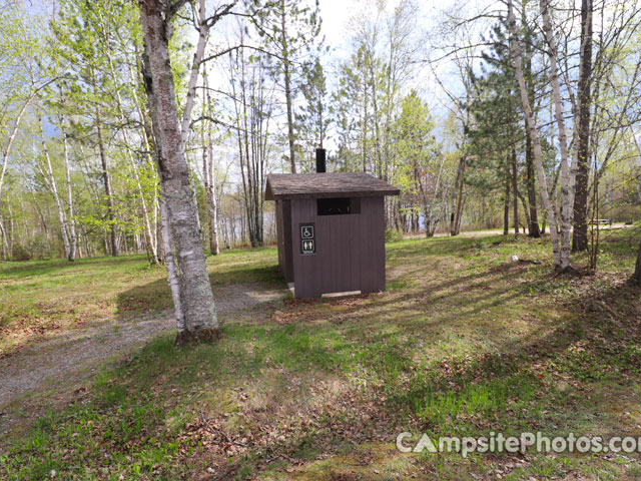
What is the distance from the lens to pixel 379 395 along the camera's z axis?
422 centimetres

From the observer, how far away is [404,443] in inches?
136

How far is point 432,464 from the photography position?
3.11 meters

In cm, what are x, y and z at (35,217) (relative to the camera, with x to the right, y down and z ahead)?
(-2792, -221, 2901)

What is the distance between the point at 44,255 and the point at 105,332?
20280 millimetres

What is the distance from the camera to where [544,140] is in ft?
41.1

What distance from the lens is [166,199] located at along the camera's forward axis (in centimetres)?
470

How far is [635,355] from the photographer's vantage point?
16.1ft

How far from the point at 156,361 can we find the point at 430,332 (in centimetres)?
481

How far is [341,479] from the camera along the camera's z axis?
2926mm

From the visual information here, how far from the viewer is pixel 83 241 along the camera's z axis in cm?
2600

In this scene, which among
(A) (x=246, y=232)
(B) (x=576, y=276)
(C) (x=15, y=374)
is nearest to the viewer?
(C) (x=15, y=374)

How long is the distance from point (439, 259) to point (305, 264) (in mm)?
6147

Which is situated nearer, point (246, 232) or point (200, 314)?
point (200, 314)

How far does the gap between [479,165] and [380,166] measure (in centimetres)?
653

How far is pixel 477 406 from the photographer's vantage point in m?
3.99

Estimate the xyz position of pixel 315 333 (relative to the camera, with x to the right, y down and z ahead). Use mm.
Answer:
(-81, 1804, 5712)

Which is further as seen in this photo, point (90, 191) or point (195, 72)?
point (90, 191)

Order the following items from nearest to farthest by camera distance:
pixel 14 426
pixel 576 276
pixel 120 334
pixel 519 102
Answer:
pixel 14 426, pixel 120 334, pixel 576 276, pixel 519 102

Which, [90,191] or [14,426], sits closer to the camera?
[14,426]

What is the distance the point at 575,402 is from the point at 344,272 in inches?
210

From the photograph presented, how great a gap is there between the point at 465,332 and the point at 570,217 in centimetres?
479

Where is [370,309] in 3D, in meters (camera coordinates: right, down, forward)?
(1.20, 1.66, 7.07)
